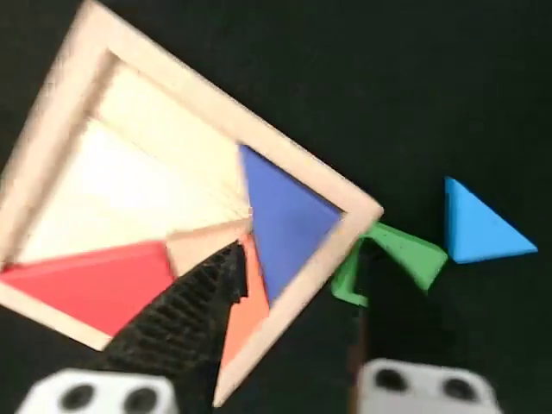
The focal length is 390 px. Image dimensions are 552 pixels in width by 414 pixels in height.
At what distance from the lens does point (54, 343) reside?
0.589 ft

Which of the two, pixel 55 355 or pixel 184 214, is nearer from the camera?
pixel 184 214

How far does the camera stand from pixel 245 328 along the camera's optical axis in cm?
17.4

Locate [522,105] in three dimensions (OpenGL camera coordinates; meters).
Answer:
(0.096, 0.037, -0.150)

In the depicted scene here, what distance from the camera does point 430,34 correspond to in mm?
140

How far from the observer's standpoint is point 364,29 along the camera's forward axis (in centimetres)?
13.9

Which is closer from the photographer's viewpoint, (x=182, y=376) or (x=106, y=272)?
(x=182, y=376)

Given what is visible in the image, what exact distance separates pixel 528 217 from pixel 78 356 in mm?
209

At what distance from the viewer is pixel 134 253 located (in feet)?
0.52

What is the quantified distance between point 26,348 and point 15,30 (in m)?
0.14

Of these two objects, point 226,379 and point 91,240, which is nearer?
point 91,240

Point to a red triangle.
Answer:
[96, 285]

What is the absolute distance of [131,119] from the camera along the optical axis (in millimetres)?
145

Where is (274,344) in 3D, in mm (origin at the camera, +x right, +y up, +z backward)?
(2, -67, -185)

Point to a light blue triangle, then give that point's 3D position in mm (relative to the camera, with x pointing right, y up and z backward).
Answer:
[479,228], at (84, -11, -159)

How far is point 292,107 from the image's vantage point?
5.82 inches

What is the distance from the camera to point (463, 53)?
0.14m

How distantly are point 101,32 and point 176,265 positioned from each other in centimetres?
9.0

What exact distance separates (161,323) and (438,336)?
0.06m
